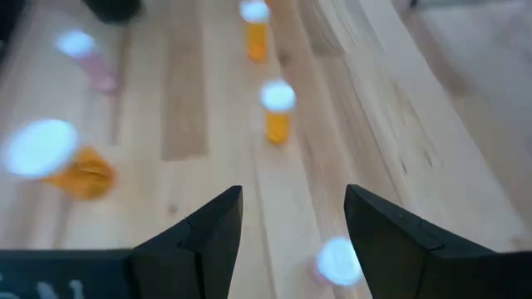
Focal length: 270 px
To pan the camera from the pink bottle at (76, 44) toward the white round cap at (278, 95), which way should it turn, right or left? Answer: right
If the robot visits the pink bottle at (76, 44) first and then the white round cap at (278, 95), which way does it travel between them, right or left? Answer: right
